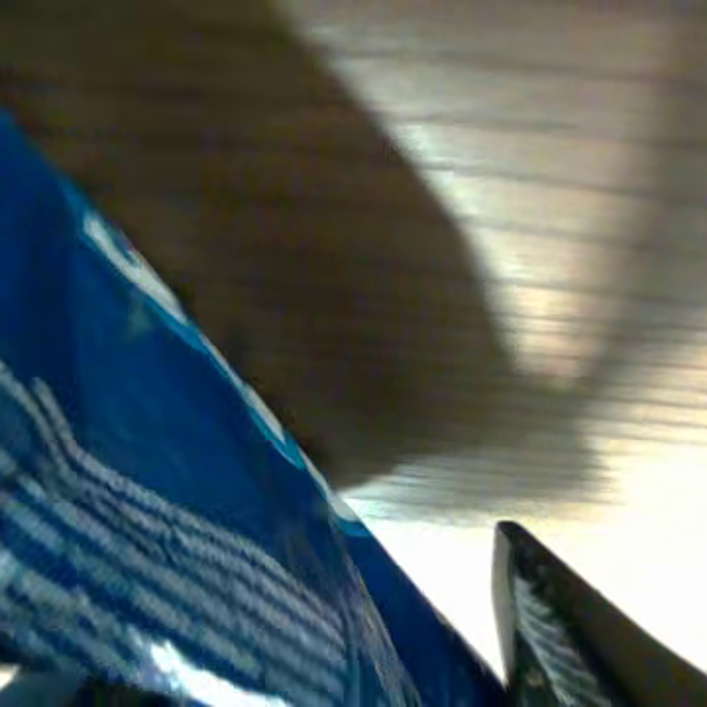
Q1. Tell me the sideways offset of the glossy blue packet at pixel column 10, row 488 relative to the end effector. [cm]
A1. left by 2.6

